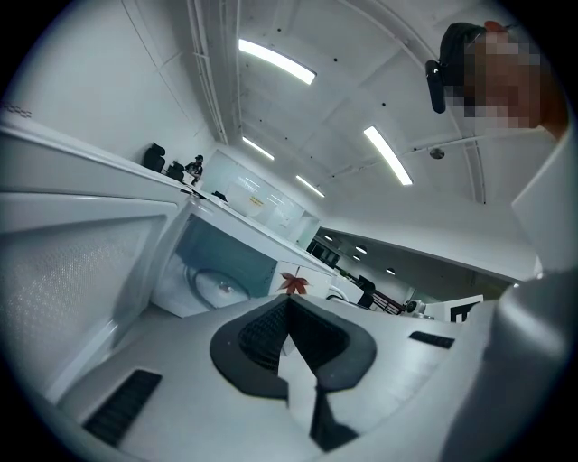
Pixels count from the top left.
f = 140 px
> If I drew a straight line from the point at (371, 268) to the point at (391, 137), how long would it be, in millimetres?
The 3D distance between the point at (371, 268) and the point at (391, 137) comes to 5454 mm.
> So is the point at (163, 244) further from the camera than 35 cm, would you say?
No
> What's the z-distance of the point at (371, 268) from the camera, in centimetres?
The estimated depth of the point at (371, 268) from the camera is 561.6 cm.
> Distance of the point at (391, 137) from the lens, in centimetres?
The point at (391, 137) has a depth from the camera of 201.8 cm.
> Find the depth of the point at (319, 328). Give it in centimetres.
The point at (319, 328) sits 7.1 cm from the camera.
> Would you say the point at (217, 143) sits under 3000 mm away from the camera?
No
